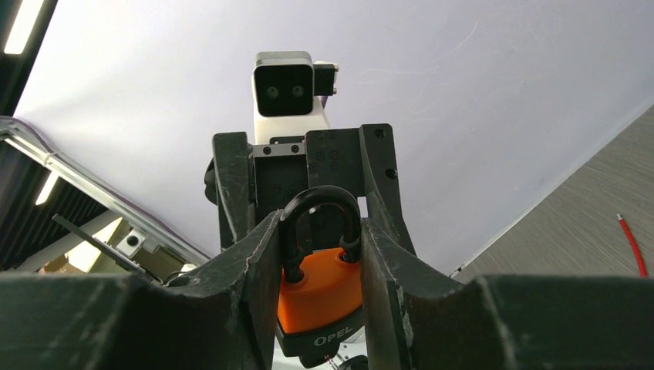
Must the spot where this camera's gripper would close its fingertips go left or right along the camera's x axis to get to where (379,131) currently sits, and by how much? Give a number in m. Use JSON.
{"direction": "right", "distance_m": 0.038}

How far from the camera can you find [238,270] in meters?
0.084

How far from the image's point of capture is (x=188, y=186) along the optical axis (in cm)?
73.2

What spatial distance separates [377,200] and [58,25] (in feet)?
2.469

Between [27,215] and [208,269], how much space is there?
4.275 meters

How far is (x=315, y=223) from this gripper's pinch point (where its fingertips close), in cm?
8.3

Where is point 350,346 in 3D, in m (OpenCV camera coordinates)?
(0.041, 0.302, 0.624)

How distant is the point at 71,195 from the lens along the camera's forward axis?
3696 mm

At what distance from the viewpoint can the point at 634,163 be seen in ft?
1.658

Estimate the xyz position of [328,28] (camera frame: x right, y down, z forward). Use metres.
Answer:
(0.000, -0.287, 0.604)

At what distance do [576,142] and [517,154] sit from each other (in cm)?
11.1

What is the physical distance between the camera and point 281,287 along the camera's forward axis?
13.8cm

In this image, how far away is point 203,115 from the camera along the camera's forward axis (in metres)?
0.673

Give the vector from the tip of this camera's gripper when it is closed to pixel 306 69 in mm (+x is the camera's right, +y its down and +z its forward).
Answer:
(-12, -98, 83)

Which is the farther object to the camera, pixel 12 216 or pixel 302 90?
pixel 12 216

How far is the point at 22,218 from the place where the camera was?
10.398 feet

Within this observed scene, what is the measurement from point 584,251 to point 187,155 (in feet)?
2.391

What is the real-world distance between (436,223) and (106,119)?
2.409 feet

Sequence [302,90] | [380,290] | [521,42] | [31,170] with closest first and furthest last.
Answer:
[380,290], [302,90], [521,42], [31,170]

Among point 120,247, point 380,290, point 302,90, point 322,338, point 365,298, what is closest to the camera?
point 380,290

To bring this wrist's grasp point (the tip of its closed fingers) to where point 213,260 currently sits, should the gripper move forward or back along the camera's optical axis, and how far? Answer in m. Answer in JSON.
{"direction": "back", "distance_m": 0.057}

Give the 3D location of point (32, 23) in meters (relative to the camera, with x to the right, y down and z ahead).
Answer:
(-1.659, -0.909, 1.851)

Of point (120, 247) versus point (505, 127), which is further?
point (120, 247)

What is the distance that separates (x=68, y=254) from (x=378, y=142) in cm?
489.6

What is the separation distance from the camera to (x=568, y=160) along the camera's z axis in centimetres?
66.3

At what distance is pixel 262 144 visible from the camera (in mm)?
245

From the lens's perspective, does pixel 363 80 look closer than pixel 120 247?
Yes
